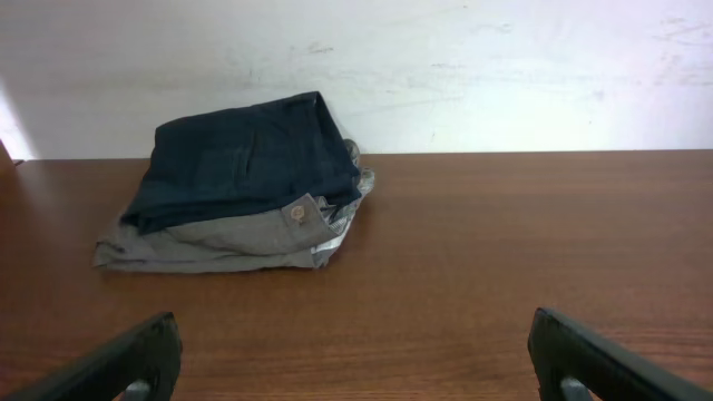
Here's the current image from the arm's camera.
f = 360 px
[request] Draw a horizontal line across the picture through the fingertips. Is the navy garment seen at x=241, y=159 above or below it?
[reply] above
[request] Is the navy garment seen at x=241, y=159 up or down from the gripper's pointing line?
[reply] down
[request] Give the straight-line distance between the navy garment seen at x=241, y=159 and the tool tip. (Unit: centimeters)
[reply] approx 38.4 centimeters
